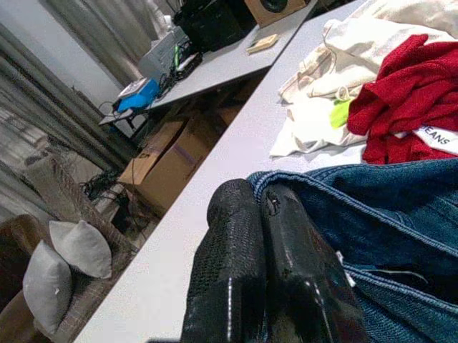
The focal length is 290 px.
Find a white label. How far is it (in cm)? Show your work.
Pixel: (438, 136)
Edges: (434, 149), (439, 128)
Size in the image = √((439 - 434)² + (149 - 128)²) = 22 px
True size ≈ 2.3 cm
Depth = focal length · true size / size in the image = 290 · 2.3 / 22 = 30.3 cm
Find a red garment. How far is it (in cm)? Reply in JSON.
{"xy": [401, 93], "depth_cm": 30.8}
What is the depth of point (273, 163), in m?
0.484
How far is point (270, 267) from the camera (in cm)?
6.2
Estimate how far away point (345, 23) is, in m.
0.466
